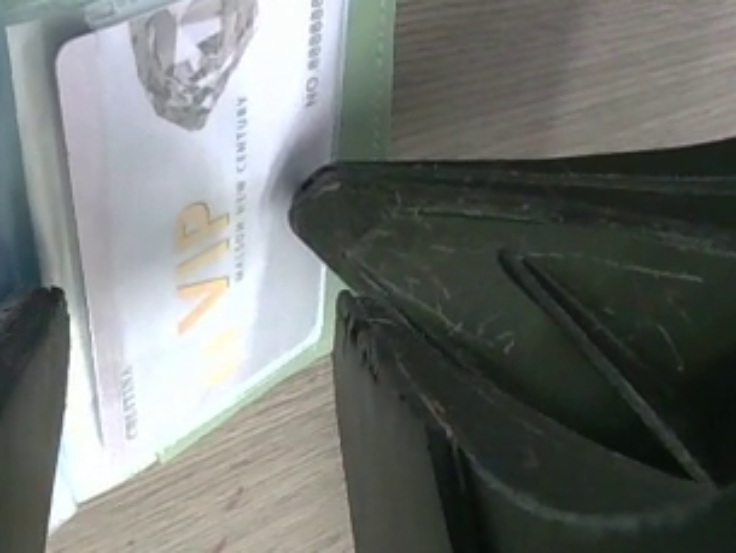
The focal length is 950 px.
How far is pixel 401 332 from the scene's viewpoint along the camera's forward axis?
12.2cm

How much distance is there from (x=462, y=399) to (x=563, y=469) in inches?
0.84

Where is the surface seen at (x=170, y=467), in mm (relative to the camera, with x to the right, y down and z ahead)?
(-41, 40, 197)

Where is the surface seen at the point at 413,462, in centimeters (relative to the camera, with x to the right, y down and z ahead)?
(0.4, 1.7, 9.3)

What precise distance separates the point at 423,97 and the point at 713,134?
0.468 ft

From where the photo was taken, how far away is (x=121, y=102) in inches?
5.11

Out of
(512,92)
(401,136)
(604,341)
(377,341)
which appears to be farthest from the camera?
(512,92)

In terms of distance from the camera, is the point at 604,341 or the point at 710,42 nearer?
the point at 604,341

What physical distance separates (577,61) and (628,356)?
93 mm

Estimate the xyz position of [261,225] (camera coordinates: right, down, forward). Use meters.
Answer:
(-0.019, -0.009, 0.168)

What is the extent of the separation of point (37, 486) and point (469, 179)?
0.276 ft

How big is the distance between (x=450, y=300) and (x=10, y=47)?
84mm

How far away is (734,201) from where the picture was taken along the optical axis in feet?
0.510

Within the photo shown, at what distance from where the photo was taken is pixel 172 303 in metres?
0.160

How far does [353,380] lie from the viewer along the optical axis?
4.97 inches

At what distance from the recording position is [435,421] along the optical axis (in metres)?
0.092

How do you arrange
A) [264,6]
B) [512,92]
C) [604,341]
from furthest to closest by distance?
[512,92], [604,341], [264,6]

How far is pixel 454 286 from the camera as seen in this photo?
0.163 metres

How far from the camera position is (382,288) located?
0.542 feet

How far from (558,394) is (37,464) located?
0.292ft

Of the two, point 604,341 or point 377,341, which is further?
point 604,341

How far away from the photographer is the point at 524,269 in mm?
159

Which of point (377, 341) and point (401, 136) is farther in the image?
point (401, 136)
